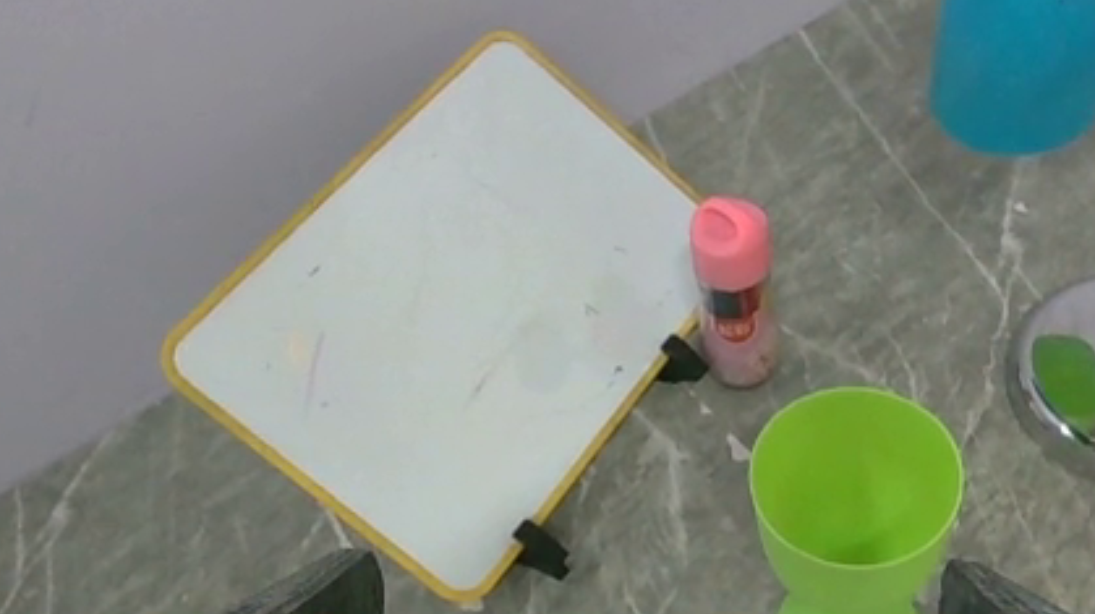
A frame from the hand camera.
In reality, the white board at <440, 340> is two hundred eight millimetres wide.
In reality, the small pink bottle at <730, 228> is thirty-six millimetres wide.
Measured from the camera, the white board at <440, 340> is five hundred seventy-six millimetres away.
